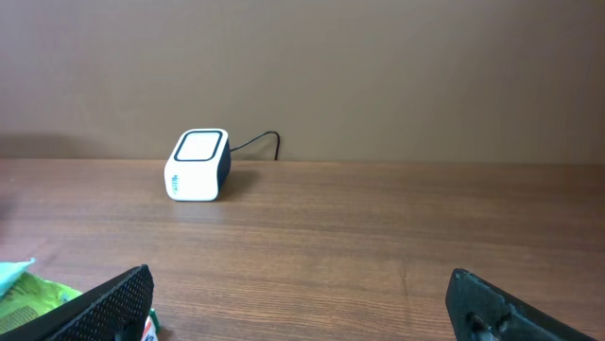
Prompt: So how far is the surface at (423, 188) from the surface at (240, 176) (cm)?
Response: 32.9 cm.

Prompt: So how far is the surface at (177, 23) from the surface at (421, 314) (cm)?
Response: 59.1 cm.

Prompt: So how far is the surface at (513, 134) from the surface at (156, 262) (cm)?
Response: 62.7 cm.

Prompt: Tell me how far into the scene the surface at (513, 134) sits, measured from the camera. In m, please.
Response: 0.561 m.

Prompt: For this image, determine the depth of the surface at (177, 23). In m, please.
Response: 0.556 m.

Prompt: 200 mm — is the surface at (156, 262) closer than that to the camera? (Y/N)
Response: N.

